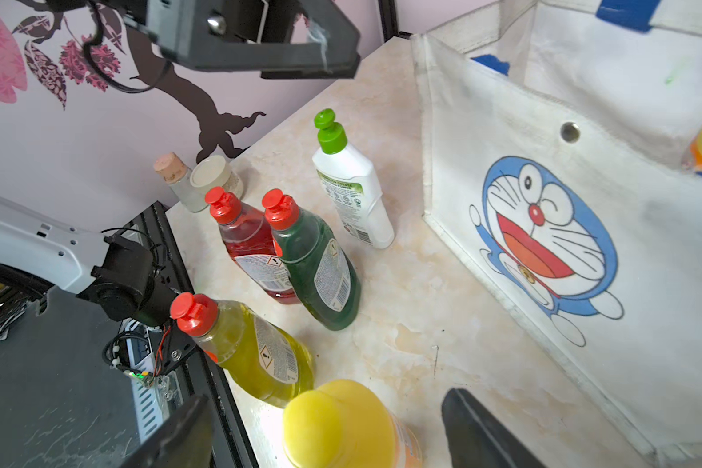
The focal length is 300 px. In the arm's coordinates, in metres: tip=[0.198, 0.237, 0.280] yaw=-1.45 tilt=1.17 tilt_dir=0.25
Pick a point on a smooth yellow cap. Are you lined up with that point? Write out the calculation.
Smooth yellow cap: pixel (311, 414)
Where the gripper would land if it went straight down: (367, 439)
Gap right in the picture ≈ -0.018 m
Gap up in the picture ≈ 0.005 m
Picture right, in the arm's axes = (cos(yaw), sin(yaw)) = (cos(-1.45), sin(-1.45)) = (0.121, -0.993)
Picture up, in the arm's axes = (-sin(yaw), cos(yaw)) = (0.993, 0.121)
Move = gap right * picture right + gap up * picture up = -0.018 * (0.121, -0.993) + 0.005 * (0.993, 0.121) = (0.003, 0.018) m
Target = tip + move = (0.198, 0.237) + (0.003, 0.018) = (0.201, 0.255) m
Distance to move = sqrt(0.003^2 + 0.018^2) = 0.018 m
Lined up (within 0.02 m)? 0.018 < 0.02, so yes
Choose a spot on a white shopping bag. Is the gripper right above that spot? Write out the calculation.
White shopping bag: pixel (616, 249)
Where the gripper would land if it went straight down: (367, 439)
Gap right in the picture ≈ 0.152 m
Gap up in the picture ≈ 0.088 m
Picture right, in the arm's axes = (cos(yaw), sin(yaw)) = (cos(-1.45), sin(-1.45)) = (0.121, -0.993)
Picture up, in the arm's axes = (-sin(yaw), cos(yaw)) = (0.993, 0.121)
Move = gap right * picture right + gap up * picture up = 0.152 * (0.121, -0.993) + 0.088 * (0.993, 0.121) = (0.106, -0.140) m
Target = tip + move = (0.198, 0.237) + (0.106, -0.140) = (0.304, 0.097) m
Distance to move = sqrt(0.106^2 + (-0.140)^2) = 0.176 m
Lined up (within 0.02 m)? 0.176 >= 0.02, so no
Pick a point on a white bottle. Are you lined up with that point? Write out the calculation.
White bottle: pixel (346, 169)
Where the gripper would land if it went straight down: (367, 439)
Gap right in the picture ≈ -0.015 m
Gap up in the picture ≈ 0.251 m
Picture right, in the arm's axes = (cos(yaw), sin(yaw)) = (cos(-1.45), sin(-1.45)) = (0.121, -0.993)
Picture up, in the arm's axes = (-sin(yaw), cos(yaw)) = (0.993, 0.121)
Move = gap right * picture right + gap up * picture up = -0.015 * (0.121, -0.993) + 0.251 * (0.993, 0.121) = (0.247, 0.045) m
Target = tip + move = (0.198, 0.237) + (0.247, 0.045) = (0.445, 0.282) m
Distance to move = sqrt(0.247^2 + 0.045^2) = 0.251 m
Lined up (within 0.02 m)? 0.251 >= 0.02, so no
